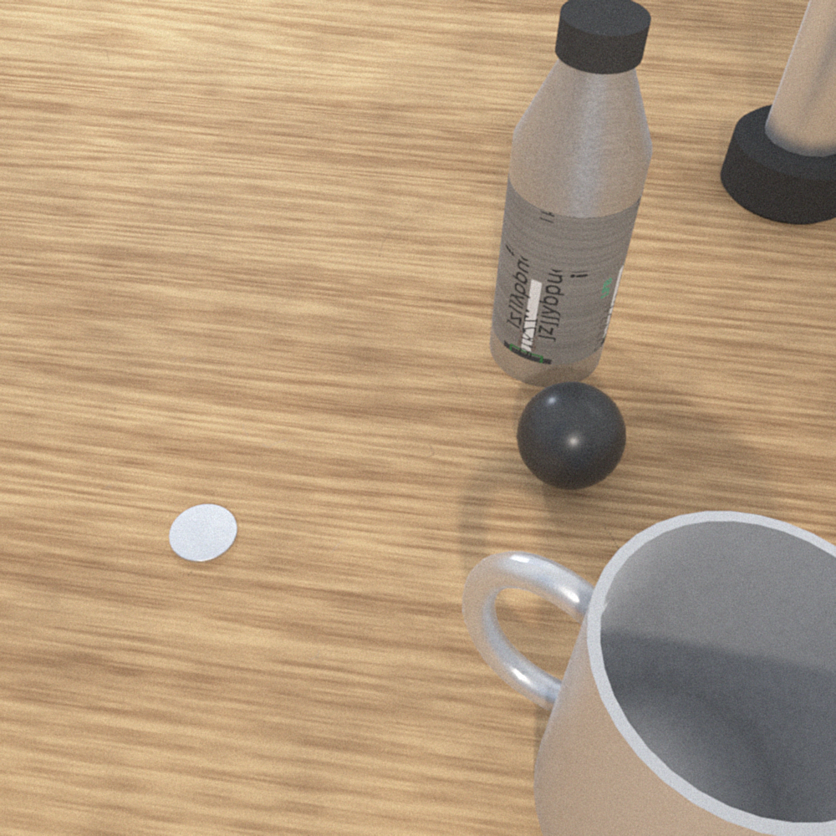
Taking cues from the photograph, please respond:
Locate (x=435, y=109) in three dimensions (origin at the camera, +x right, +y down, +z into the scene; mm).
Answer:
(11, -192, 540)

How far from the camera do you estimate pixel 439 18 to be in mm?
619

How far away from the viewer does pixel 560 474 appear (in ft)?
1.078

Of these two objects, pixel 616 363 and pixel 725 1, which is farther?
pixel 725 1

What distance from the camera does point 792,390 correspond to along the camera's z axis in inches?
15.37

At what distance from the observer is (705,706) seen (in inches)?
11.44

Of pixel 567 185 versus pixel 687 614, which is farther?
pixel 567 185

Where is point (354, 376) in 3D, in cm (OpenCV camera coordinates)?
(-2.9, -1.9, 39.1)

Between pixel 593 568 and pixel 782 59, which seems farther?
pixel 782 59

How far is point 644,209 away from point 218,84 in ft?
0.924

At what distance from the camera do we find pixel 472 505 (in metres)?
0.347

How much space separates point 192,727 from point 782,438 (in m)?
0.263

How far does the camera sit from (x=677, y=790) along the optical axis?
0.582ft

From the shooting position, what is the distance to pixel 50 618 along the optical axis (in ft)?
1.022

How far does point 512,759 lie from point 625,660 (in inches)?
1.93

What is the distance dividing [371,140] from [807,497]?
12.49 inches

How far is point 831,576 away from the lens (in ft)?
0.717
